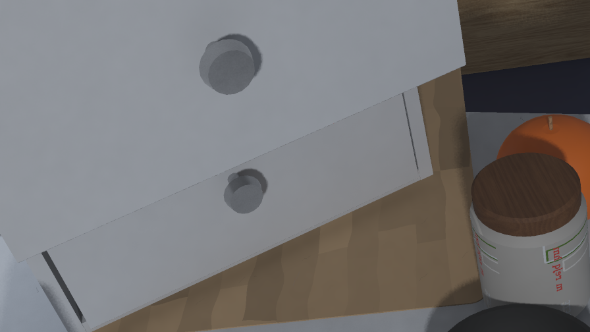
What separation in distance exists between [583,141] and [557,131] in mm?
19

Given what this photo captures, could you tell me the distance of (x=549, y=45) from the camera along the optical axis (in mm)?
2134

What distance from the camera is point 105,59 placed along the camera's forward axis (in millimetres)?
438

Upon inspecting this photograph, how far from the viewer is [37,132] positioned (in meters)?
0.444

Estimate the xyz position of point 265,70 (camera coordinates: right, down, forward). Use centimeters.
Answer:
(-1.6, -5.1, 47.5)

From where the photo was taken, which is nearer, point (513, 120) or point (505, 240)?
point (505, 240)

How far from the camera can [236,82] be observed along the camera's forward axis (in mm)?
439

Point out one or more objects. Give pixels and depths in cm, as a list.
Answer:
- jar [531, 233]: 52.6 cm

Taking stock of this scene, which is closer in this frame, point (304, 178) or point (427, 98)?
point (304, 178)

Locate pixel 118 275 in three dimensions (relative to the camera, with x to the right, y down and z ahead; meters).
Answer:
(-0.128, 0.079, 0.645)

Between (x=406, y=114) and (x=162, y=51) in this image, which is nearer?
(x=162, y=51)

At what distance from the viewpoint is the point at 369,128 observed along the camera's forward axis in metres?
0.663

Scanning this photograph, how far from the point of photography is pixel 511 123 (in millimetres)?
756

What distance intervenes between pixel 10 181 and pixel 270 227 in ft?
0.852

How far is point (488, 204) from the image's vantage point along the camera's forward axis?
53.8cm

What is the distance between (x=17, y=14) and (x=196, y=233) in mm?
276

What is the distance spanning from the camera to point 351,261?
2.200 ft

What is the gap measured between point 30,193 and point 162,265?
0.208 metres
